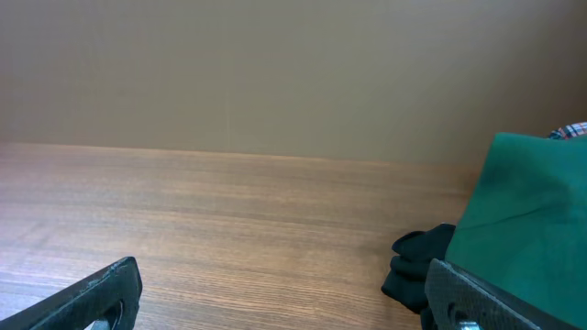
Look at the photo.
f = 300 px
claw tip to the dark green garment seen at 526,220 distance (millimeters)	192
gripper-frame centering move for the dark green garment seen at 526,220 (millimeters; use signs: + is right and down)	(160, 47)
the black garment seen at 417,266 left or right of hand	right
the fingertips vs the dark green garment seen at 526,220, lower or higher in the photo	lower
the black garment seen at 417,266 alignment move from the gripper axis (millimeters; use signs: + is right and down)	(126, 144)
